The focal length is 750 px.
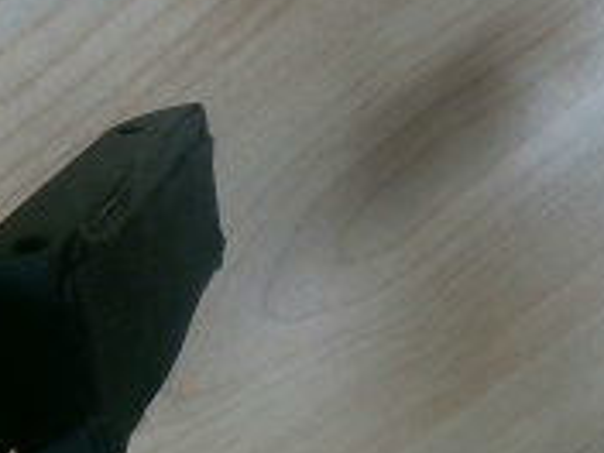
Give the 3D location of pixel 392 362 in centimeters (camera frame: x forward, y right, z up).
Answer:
(16.7, 2.1, -3.0)

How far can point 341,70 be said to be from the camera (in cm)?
14.3

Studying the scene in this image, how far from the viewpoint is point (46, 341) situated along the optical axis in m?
0.077

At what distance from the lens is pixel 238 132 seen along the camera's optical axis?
151 mm

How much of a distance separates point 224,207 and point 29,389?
80 millimetres

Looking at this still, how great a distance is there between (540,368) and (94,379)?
0.113m

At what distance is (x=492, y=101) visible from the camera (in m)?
0.142

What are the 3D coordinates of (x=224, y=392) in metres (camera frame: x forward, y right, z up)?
(0.175, -0.016, -0.037)

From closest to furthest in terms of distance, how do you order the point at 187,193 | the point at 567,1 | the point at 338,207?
the point at 187,193 → the point at 567,1 → the point at 338,207

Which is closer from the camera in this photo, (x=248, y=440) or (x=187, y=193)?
(x=187, y=193)

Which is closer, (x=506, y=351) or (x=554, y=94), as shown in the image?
(x=554, y=94)

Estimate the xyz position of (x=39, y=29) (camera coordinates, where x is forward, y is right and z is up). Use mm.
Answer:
(147, -48, 37)

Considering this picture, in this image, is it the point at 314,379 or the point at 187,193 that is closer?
the point at 187,193

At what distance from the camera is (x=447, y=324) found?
0.532 feet

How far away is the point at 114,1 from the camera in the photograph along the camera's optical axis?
14.3cm

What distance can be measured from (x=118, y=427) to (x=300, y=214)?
3.07 inches

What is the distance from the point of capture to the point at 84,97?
15.2cm

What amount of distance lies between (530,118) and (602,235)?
0.031 m

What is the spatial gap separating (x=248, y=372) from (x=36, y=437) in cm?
9.2

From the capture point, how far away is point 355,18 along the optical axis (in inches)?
5.47

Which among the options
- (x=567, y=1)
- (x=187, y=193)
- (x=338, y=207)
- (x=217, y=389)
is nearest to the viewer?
(x=187, y=193)

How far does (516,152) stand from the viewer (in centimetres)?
14.5

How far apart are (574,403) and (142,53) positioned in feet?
0.394
